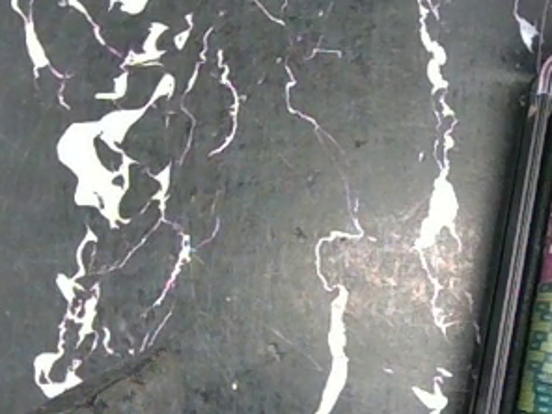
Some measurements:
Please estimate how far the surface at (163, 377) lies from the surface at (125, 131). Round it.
18 cm
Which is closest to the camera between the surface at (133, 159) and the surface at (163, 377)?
the surface at (163, 377)
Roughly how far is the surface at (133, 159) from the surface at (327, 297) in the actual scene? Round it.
9 cm
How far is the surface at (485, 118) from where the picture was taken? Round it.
30 cm
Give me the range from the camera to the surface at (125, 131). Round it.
31 cm
